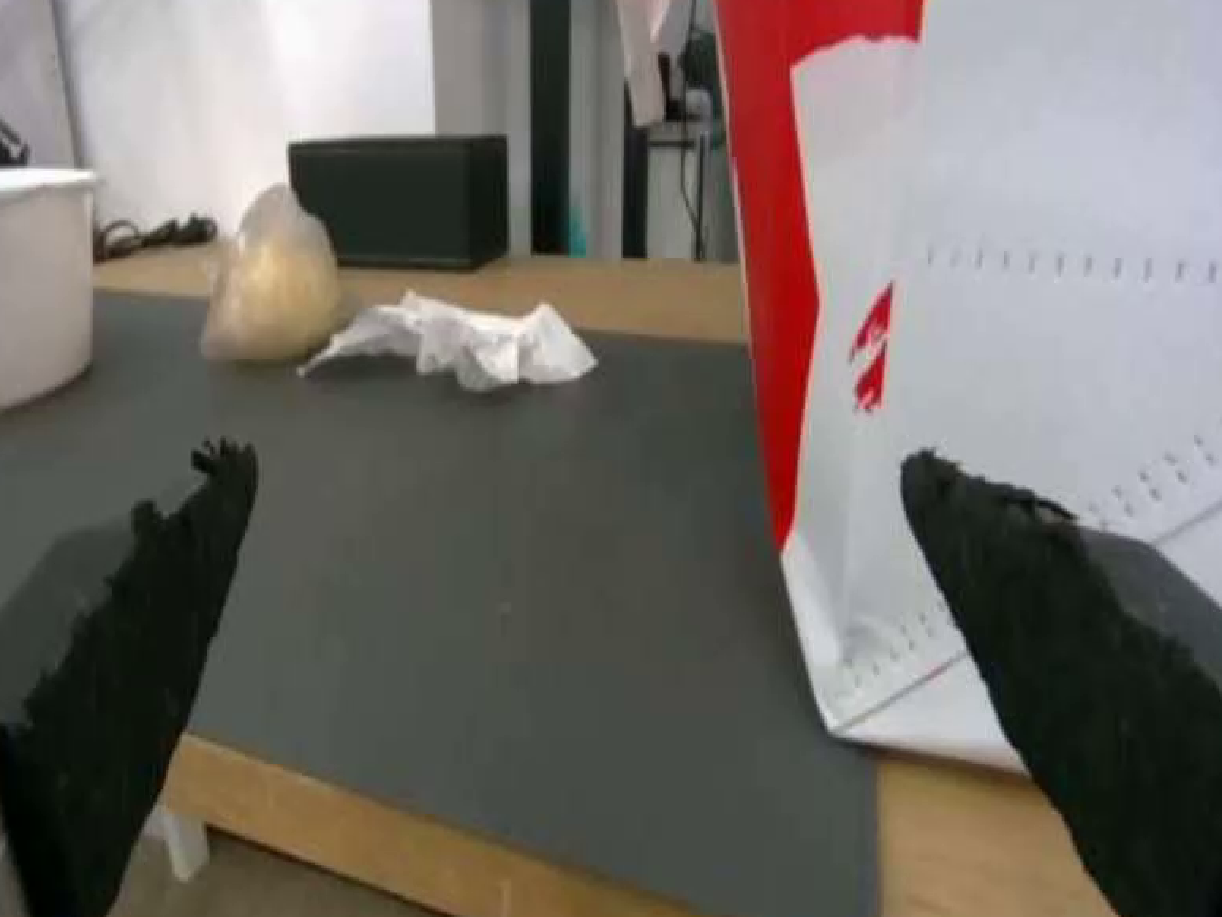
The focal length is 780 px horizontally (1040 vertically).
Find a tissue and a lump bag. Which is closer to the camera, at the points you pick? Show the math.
Tissue: at (462, 343), depth ≈ 43.9 cm
Lump bag: at (272, 282), depth ≈ 48.4 cm
Compare the depths: 43.9 < 48.4
Closer: tissue
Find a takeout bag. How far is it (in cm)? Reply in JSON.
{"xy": [1050, 298], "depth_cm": 16.3}
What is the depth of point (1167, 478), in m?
0.160
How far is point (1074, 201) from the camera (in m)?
0.158
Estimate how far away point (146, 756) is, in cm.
8.9
